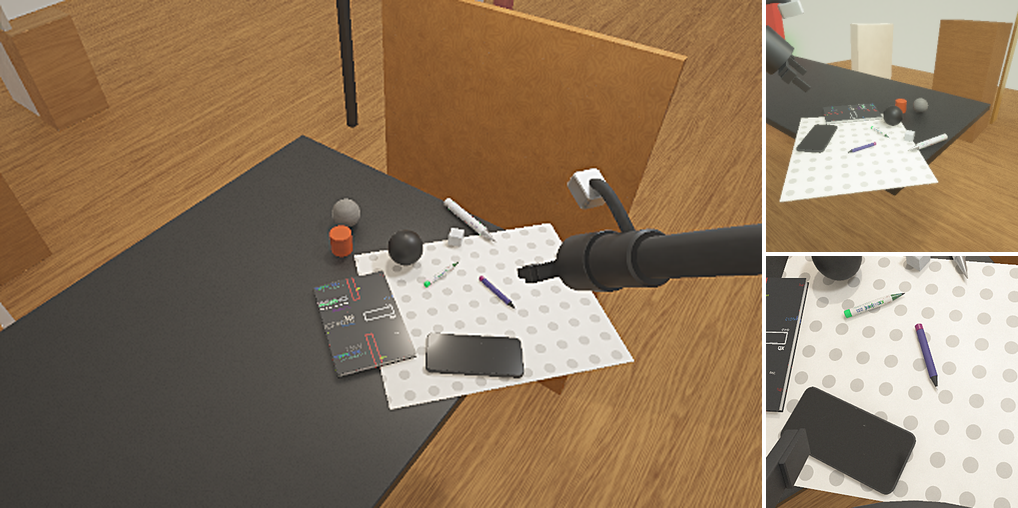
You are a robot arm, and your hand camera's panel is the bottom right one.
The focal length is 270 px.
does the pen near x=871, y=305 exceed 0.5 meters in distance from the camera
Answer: no
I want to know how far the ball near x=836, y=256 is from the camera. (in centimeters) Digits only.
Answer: 34.3
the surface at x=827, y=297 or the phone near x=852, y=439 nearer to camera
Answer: phone near x=852, y=439
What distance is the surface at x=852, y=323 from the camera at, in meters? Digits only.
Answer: 0.376
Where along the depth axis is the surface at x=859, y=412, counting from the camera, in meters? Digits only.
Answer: 0.329
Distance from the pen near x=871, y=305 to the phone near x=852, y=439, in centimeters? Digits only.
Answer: 18.0
